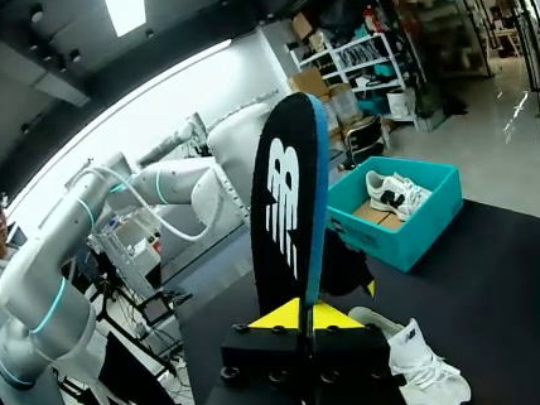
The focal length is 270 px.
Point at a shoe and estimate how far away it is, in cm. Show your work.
Location: (393, 193)
Opposite edges: (387, 210), (401, 176)
Size in the image = sqrt((401 - 387)**2 + (210 - 176)**2) = 37 px
True size ~ 11.9 cm
Depth = focal length * true size / size in the image = 270 * 11.9 / 37 = 86.8 cm
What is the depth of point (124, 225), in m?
3.580
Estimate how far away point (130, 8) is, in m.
1.265
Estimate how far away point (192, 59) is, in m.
3.882
